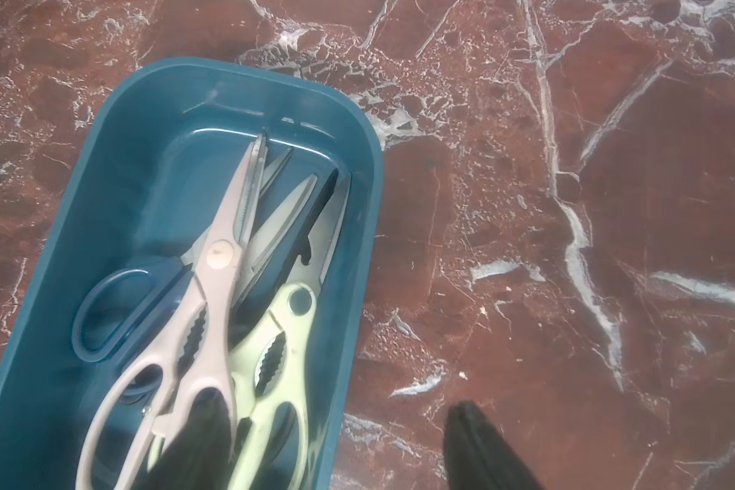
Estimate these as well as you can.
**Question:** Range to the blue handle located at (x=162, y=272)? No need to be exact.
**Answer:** 0.25 meters.

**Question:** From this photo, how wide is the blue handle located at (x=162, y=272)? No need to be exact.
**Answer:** Close to 0.04 meters.

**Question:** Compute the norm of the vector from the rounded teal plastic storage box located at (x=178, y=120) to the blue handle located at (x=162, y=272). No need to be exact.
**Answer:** Just about 0.10 meters.

